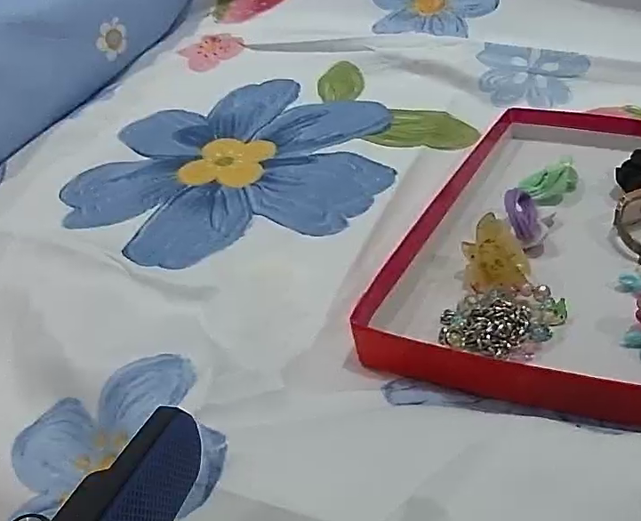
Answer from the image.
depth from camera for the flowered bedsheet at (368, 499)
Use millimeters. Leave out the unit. 168
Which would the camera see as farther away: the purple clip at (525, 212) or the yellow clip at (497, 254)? purple clip
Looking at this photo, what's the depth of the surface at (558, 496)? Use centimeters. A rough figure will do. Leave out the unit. 16
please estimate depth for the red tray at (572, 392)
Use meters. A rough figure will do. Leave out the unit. 0.20
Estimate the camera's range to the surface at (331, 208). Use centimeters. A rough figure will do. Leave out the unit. 38
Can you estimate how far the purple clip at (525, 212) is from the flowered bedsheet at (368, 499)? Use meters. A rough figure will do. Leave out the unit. 0.23
